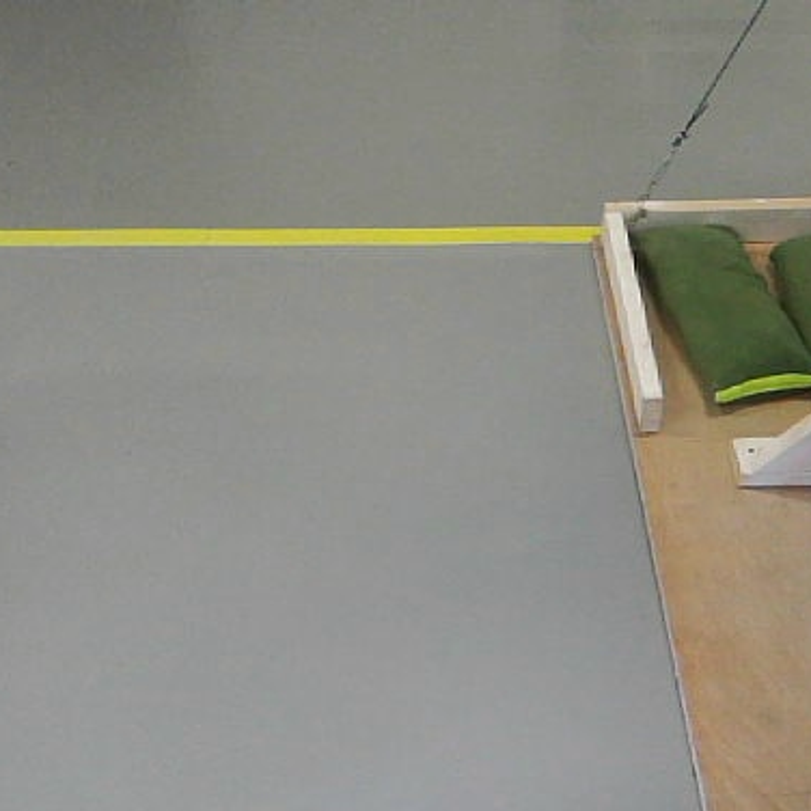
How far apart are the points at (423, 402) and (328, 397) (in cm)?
16.6
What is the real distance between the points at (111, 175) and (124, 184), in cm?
4.0
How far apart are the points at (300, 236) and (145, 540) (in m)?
0.79
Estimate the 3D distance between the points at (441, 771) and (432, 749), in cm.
3.9
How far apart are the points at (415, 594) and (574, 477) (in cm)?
33.7
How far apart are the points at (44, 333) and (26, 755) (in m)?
0.88
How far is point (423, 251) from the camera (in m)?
2.09
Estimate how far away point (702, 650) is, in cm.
148.1
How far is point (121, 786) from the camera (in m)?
1.39
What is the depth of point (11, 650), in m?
1.54
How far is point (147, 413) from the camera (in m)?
1.83
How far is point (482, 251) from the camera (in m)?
2.12
